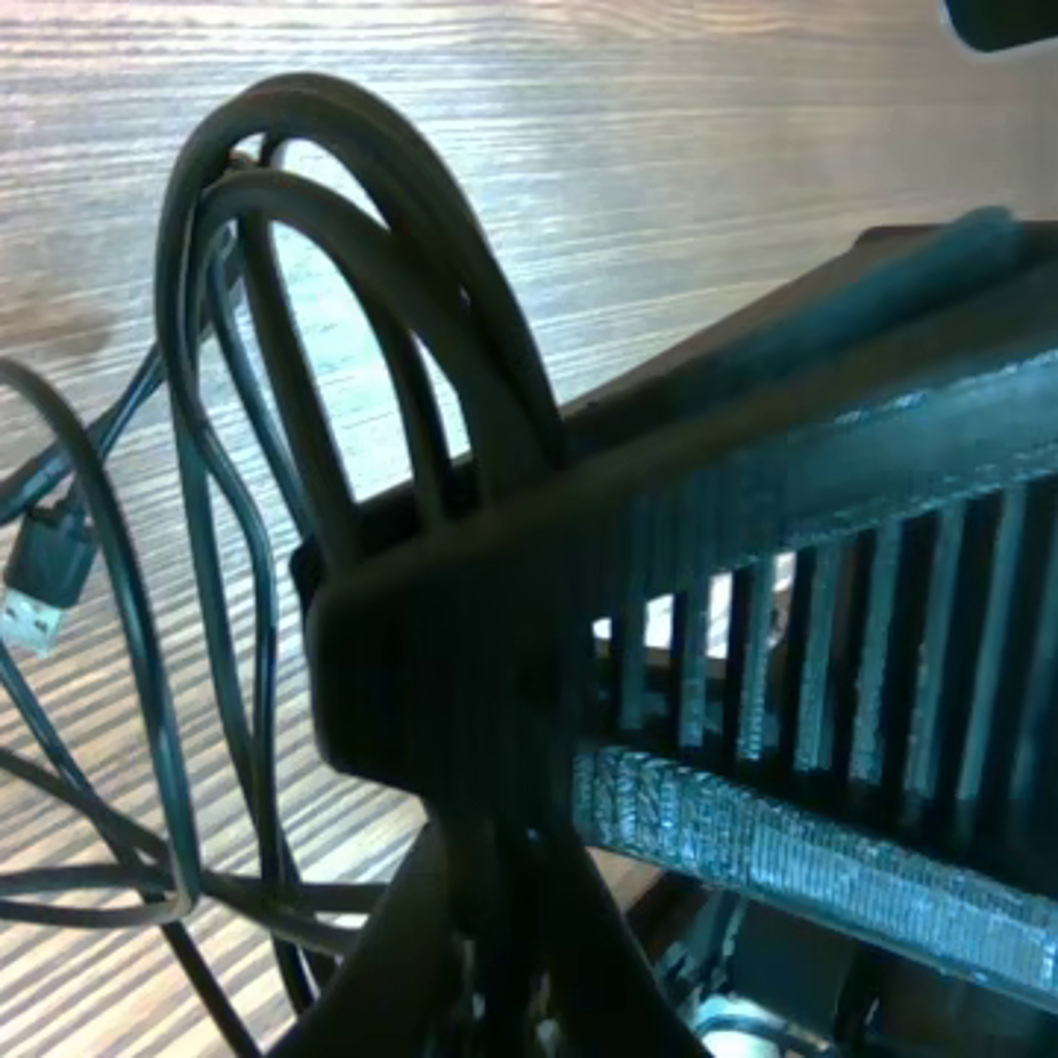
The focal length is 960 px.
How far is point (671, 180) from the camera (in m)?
0.365
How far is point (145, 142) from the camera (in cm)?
22.1
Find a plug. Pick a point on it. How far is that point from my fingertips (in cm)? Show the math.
Where the fingertips would meet: at (497, 869), depth ≈ 9.5 cm
Plug: at (51, 556), depth ≈ 20.4 cm
Ahead = object depth - fingertip depth = 20.4 - 9.5 = 10.9 cm
Right of the fingertips ≈ -9.7 cm
Down from the fingertips ≈ -2.8 cm
Straight-line distance = √(ahead² + right² + down²) = √(10.9² + (-9.7)² + (-2.8)²) = 14.9 cm
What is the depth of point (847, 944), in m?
0.392
